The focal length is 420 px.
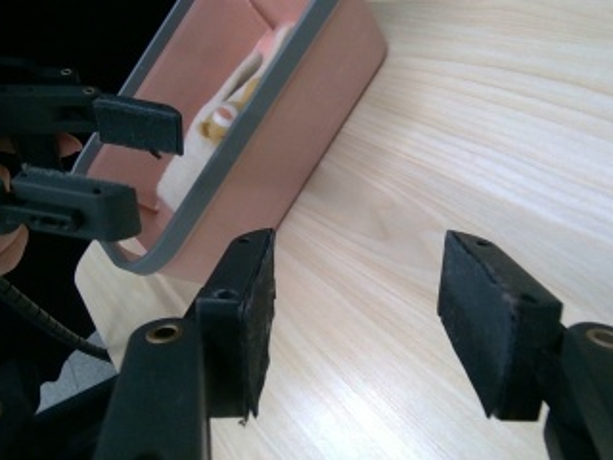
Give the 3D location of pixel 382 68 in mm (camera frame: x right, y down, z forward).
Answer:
(61, -129, 331)

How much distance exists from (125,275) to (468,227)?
13.90 inches

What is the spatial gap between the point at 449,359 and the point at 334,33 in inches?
8.67

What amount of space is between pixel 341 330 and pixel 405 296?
48mm

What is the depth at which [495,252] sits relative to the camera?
0.288 feet

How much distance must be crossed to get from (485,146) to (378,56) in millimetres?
121

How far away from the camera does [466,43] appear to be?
29.1cm

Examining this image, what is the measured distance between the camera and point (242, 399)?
7.5 centimetres

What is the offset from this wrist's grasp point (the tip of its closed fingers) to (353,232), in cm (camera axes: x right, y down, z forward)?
(2.1, -0.5, 17.8)

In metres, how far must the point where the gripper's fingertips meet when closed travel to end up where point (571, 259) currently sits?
0.154

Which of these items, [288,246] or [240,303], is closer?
[240,303]

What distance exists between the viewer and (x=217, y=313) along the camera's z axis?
7.0 centimetres

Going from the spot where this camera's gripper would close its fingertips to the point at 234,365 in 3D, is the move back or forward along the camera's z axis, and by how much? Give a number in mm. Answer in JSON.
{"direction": "back", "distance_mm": 40}

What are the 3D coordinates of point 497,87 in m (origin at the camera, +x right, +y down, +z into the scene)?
(0.123, -0.092, 0.265)

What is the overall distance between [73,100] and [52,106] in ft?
0.035

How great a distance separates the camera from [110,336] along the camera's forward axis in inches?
16.58

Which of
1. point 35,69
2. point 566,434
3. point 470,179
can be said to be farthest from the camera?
point 470,179

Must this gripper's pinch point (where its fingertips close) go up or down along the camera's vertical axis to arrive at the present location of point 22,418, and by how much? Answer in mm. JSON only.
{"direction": "down", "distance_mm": 18}

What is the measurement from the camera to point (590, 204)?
0.209 metres

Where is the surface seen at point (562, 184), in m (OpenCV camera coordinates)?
(0.138, -0.024, 0.221)

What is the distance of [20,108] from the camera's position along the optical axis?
19.4cm

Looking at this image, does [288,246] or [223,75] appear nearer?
[288,246]

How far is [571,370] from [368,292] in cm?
20.5

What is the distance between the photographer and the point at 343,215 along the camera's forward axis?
30.0cm

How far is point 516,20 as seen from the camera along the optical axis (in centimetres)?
27.3

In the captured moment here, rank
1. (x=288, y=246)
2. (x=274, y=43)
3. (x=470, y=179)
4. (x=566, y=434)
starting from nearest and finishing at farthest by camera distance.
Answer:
1. (x=566, y=434)
2. (x=470, y=179)
3. (x=288, y=246)
4. (x=274, y=43)

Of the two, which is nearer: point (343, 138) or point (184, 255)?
point (184, 255)
